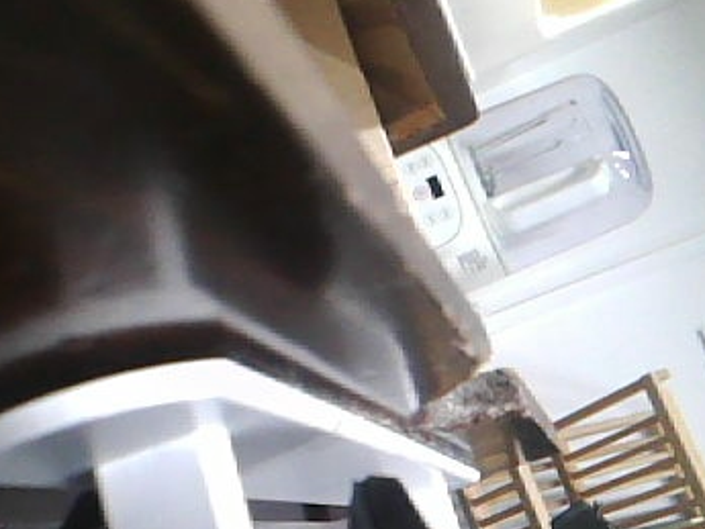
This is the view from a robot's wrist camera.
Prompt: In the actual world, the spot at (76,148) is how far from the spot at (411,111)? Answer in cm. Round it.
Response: Approx. 32 cm.

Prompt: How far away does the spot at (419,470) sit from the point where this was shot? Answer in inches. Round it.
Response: Approx. 8 in.

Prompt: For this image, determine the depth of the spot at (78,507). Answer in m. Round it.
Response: Approx. 0.10 m.

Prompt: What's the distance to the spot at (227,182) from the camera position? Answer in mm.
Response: Approx. 70 mm.

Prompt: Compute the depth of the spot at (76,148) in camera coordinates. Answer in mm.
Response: Approx. 62 mm.

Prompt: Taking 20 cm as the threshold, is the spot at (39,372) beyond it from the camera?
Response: No.

